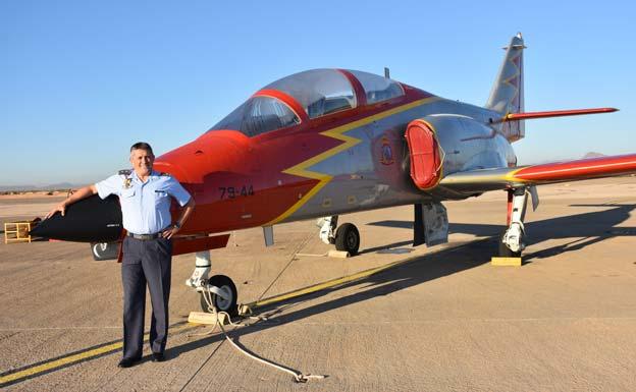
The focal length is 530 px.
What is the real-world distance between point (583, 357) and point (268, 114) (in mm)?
4363

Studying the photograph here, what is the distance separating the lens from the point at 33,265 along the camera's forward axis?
36.6ft

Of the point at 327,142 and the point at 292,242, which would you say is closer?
the point at 327,142

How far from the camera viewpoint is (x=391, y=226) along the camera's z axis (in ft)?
56.8

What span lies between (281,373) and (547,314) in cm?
328

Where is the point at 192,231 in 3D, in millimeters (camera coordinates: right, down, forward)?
(-1299, 368, 5438)

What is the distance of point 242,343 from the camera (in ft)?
17.0

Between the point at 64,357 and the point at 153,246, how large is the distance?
4.45 feet

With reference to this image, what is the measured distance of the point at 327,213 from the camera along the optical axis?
7238mm

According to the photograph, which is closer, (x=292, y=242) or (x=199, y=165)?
(x=199, y=165)

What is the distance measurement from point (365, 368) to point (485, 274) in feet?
15.7

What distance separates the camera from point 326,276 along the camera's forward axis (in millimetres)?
8805

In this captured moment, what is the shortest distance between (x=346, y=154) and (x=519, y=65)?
12.9m

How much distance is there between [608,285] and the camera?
24.2 feet

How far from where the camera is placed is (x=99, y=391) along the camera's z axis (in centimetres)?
401

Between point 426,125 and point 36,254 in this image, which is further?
point 36,254

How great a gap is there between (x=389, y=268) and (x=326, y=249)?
304 centimetres

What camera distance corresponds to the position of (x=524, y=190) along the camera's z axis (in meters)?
9.66

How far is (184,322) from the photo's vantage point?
6.11 meters

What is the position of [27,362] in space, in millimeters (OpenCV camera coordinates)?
(-2611, 1500, 4727)

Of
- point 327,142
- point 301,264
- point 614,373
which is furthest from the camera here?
point 301,264

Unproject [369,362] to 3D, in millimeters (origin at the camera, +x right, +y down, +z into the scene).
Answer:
(435, 1413, 4453)

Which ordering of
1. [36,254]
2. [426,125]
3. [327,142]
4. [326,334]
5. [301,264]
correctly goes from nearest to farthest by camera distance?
[326,334], [327,142], [426,125], [301,264], [36,254]
